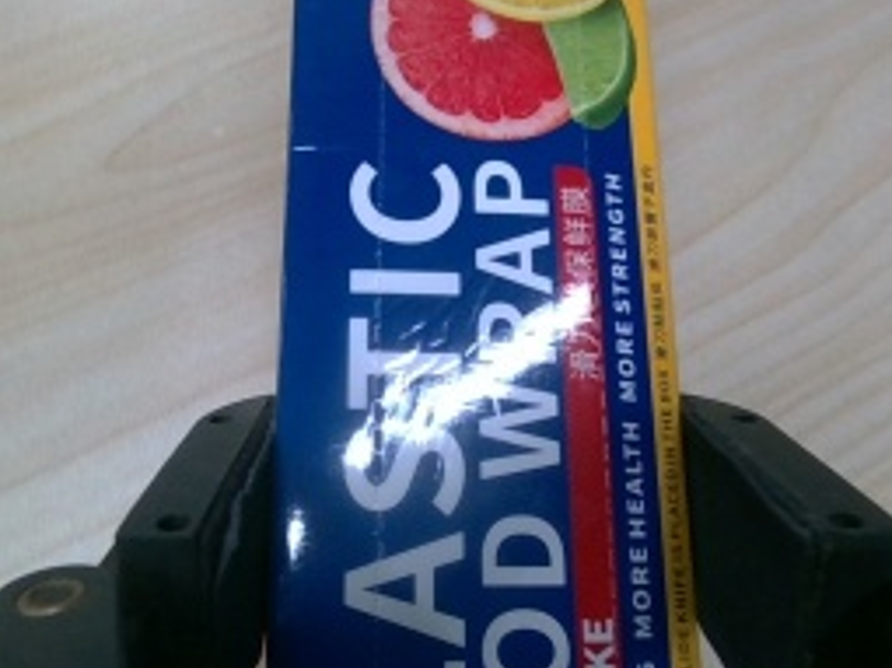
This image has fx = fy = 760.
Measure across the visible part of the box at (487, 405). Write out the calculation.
True size ≈ 4.4 cm
Edge pixels: (281, 405), (676, 405)
Apparent size = 676 − 281 = 395 px
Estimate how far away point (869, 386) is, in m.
0.16
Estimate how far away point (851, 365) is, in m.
0.16
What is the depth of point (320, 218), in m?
0.09
